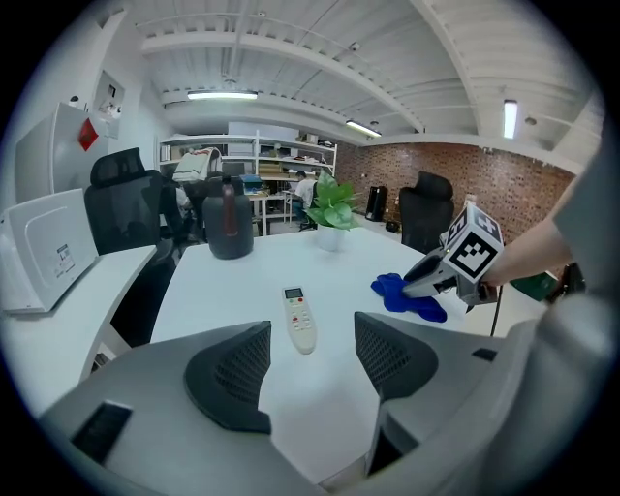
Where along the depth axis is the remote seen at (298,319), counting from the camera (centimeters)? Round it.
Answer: 22
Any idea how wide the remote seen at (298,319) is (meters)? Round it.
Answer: 0.04
